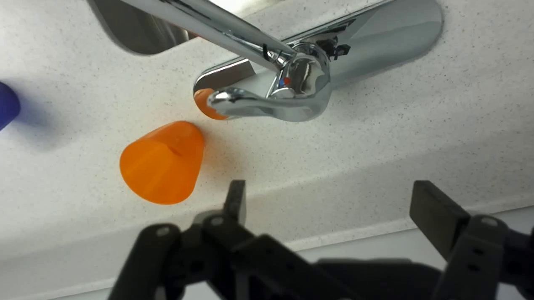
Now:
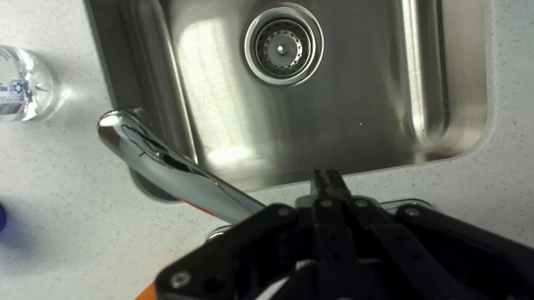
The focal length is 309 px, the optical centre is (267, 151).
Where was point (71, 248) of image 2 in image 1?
[81, 118]
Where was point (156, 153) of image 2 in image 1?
out of view
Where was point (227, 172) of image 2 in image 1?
hidden
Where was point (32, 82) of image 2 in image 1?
out of view
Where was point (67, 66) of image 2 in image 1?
out of view
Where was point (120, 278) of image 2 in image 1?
[131, 138]
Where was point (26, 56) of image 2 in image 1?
out of view
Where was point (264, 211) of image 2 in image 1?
on the gripper
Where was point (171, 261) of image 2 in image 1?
[170, 115]
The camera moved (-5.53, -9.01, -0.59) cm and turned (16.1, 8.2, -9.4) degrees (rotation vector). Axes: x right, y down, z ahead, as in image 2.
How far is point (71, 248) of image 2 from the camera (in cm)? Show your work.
Same point in image 1: (81, 118)
Lens distortion: small
With the camera's turn undone = (81, 118) rotated by (-16.1, -8.2, 9.4) degrees = (17, 169)
Shift in y = 169 − 248 = -79 px
Pixels from centre = 169 − 151 = 18 px
Depth = (focal length × move down − pixels from centre × move ahead) ÷ shift = (309 × (-9.01) − 18 × (-0.59)) ÷ (-79) = (-2784.09 − (-10.62)) ÷ (-79) = -2773.47 ÷ (-79) = 35.1 cm
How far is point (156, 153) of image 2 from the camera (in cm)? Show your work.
Same point in image 1: out of view, so can't triangulate
Depth by eye ≈ 18.1 cm
